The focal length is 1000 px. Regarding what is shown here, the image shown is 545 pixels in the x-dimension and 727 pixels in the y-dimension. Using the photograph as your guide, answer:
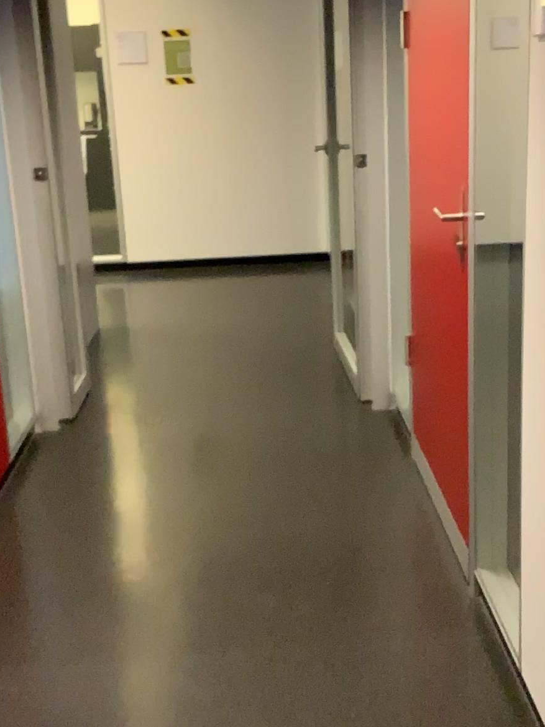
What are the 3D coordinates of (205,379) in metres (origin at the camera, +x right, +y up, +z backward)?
(-0.32, -0.07, -4.78)

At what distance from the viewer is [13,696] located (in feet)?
8.13

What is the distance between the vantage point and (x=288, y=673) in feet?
8.22

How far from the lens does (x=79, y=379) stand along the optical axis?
4570 millimetres

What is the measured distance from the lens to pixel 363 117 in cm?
430

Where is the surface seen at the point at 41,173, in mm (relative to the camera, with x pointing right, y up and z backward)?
(-946, 779, -4096)

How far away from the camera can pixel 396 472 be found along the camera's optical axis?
12.0 feet

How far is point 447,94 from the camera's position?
260 centimetres

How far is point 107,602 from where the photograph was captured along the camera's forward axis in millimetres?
2871

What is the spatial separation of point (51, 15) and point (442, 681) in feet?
9.91

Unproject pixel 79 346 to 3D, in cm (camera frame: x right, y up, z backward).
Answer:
(-87, 8, -454)

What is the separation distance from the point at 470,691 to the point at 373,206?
7.61 ft

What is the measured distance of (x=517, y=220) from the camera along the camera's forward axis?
7.55ft

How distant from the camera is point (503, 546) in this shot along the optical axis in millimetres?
2596

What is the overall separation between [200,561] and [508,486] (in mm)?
1014

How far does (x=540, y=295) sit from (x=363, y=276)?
8.02 ft
